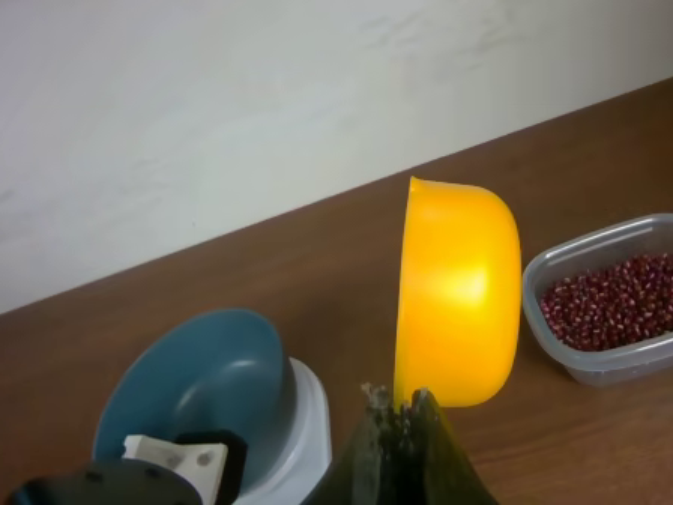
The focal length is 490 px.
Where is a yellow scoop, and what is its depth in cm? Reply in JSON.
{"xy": [460, 296], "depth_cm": 10.8}
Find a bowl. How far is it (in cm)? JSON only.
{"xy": [663, 233], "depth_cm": 41.4}
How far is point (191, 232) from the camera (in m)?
0.708
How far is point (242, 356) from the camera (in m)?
0.463
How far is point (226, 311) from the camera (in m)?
0.442
